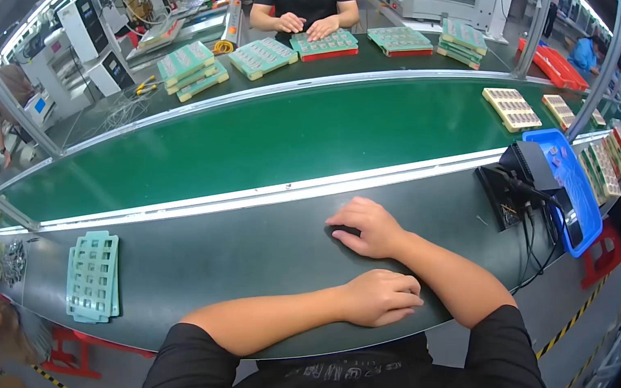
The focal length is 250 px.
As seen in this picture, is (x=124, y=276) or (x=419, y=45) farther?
(x=419, y=45)

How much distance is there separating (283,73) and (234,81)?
0.16 meters

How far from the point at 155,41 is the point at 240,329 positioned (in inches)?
48.75

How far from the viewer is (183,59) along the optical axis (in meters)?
0.65

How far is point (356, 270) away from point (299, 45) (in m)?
0.71

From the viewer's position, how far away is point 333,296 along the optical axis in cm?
33.8

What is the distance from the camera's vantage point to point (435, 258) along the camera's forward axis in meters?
0.35

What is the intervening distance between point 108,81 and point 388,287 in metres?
1.19

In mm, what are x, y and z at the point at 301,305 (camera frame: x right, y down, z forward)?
(-11, 161, 334)

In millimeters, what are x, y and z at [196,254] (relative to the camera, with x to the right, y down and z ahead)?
(-219, 122, 441)

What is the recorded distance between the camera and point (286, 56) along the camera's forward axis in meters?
0.70

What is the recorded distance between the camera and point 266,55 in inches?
27.94

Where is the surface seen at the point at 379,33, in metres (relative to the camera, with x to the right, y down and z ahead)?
(0.269, -0.572, 0.746)

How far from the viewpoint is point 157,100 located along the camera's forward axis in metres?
0.70

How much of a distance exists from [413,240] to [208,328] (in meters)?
0.34

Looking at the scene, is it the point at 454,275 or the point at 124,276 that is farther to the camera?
the point at 124,276

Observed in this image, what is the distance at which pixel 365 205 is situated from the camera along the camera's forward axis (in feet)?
1.33

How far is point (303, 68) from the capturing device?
2.374 feet

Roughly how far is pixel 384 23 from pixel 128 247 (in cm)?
142.4

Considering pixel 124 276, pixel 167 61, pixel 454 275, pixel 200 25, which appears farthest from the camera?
pixel 200 25

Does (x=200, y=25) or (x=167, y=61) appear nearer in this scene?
(x=167, y=61)

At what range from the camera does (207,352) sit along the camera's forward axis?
0.25 meters

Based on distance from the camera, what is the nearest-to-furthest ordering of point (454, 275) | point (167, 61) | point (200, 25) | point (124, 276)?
point (454, 275) → point (124, 276) → point (167, 61) → point (200, 25)
